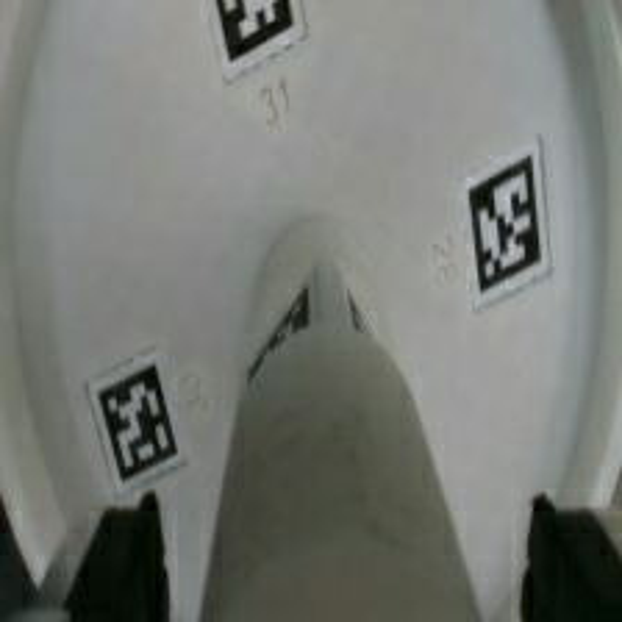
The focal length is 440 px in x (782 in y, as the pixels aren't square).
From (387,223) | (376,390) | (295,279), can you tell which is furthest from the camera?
(387,223)

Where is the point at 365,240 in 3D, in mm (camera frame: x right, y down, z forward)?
(16, -12, 139)

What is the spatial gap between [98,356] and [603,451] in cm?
16.7

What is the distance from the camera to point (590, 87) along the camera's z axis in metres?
0.132

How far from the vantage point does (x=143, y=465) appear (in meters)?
0.151

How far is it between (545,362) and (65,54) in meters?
0.160

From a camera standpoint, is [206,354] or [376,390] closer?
[376,390]

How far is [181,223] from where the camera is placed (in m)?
0.136

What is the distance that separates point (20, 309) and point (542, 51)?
0.165 m

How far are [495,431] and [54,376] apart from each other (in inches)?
5.85

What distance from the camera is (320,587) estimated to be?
0.158ft

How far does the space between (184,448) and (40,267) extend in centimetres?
5.5

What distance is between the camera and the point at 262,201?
13.6cm

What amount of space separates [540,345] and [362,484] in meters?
0.116

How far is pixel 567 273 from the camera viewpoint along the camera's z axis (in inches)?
5.66

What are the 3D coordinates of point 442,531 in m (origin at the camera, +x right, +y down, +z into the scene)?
(0.018, 0.018, 0.061)

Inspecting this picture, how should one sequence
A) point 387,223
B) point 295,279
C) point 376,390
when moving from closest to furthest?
point 376,390
point 295,279
point 387,223

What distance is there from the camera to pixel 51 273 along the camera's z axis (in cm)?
13.7

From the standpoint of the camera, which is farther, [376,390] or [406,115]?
[406,115]

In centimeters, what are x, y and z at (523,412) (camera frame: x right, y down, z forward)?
(7.2, 2.1, 15.3)

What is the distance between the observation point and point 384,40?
0.422 feet

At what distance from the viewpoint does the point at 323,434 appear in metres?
0.063

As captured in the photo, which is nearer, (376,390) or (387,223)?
(376,390)
